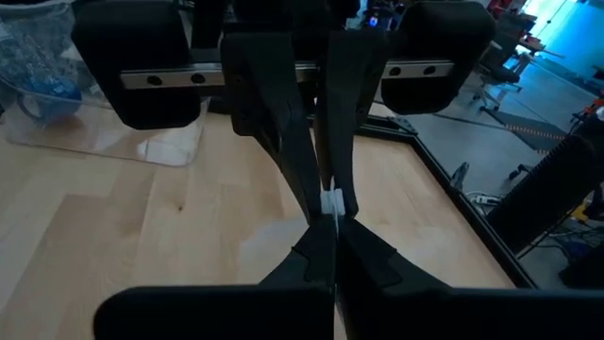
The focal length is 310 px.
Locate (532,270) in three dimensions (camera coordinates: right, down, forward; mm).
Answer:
(1332, 577, 1777)

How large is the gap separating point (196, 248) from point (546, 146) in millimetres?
4324

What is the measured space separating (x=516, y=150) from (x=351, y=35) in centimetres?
382.3

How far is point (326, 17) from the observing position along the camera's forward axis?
153 mm

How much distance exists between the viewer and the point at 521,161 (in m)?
3.052

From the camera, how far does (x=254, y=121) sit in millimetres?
155

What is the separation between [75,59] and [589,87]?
6052 millimetres

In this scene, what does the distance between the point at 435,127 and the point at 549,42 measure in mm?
3030

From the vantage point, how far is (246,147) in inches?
20.37

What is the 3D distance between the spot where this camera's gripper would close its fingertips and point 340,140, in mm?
38

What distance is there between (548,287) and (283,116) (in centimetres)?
220.5

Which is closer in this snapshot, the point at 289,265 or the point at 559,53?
the point at 289,265

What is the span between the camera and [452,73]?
17.3 centimetres

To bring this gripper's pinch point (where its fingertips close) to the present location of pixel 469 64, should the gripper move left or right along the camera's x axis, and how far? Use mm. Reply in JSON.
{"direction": "right", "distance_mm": 80}

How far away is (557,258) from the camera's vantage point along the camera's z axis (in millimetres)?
1935

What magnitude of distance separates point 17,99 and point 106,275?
10.45 inches

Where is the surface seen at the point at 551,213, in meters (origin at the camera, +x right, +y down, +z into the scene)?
(0.712, 0.121, 0.877)

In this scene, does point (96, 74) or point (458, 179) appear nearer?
point (96, 74)

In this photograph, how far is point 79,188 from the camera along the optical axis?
0.360 m

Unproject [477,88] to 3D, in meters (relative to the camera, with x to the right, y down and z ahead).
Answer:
(2.418, -1.171, 4.280)

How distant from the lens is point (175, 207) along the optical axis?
0.382 metres

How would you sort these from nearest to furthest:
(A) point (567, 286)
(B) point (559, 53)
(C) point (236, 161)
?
1. (C) point (236, 161)
2. (A) point (567, 286)
3. (B) point (559, 53)

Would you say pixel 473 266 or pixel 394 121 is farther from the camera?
pixel 394 121

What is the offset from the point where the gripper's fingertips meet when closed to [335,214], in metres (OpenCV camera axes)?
(0.000, -0.004, -0.005)

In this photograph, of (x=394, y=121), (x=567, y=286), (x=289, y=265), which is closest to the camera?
(x=289, y=265)

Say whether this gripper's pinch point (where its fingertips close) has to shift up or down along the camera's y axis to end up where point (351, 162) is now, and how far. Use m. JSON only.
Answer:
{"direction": "up", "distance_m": 0.022}

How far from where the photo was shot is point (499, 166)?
280.3 centimetres
